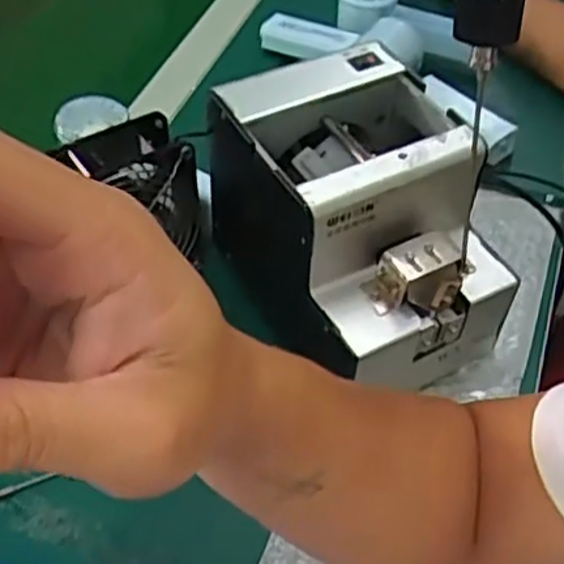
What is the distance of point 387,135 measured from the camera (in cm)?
53.2

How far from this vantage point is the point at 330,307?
1.539 feet

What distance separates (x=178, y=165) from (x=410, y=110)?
154 mm

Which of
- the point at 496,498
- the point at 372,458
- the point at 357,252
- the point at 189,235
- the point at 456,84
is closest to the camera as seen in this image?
the point at 372,458

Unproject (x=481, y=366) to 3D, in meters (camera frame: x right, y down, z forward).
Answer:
(0.135, 0.057, 0.533)

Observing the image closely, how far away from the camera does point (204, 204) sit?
0.580m

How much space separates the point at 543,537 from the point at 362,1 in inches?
20.96

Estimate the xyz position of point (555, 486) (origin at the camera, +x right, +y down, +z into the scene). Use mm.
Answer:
(118, 88, 333)

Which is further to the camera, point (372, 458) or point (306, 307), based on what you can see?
point (306, 307)

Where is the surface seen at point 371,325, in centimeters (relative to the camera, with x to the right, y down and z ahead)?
(5.2, 2.6, 46.1)

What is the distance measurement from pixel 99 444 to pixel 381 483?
174mm

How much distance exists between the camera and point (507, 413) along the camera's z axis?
393 mm

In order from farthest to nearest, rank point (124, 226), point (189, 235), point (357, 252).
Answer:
1. point (189, 235)
2. point (357, 252)
3. point (124, 226)

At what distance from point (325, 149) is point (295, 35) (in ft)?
0.989

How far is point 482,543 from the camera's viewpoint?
0.370 m

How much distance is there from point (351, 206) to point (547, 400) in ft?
0.485

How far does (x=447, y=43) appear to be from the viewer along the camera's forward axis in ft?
2.455

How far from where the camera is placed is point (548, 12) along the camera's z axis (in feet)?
2.449

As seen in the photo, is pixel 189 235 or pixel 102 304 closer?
pixel 102 304

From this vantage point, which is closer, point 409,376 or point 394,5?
point 409,376

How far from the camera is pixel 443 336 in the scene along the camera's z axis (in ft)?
1.576

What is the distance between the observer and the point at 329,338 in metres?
0.469

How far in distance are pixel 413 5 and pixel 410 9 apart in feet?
0.038
